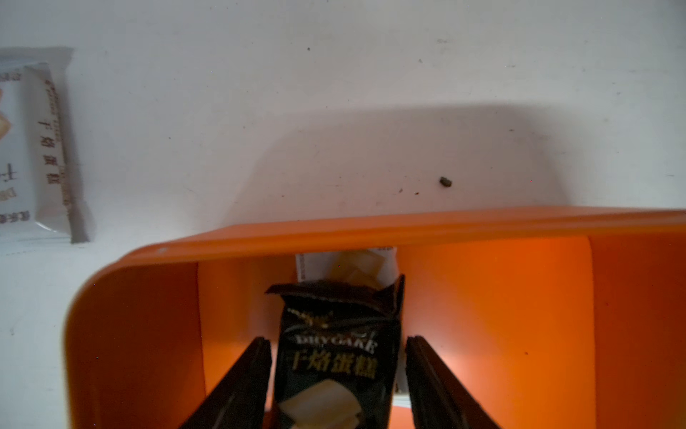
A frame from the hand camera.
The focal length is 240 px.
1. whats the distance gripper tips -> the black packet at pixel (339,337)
17 mm from the fingertips.
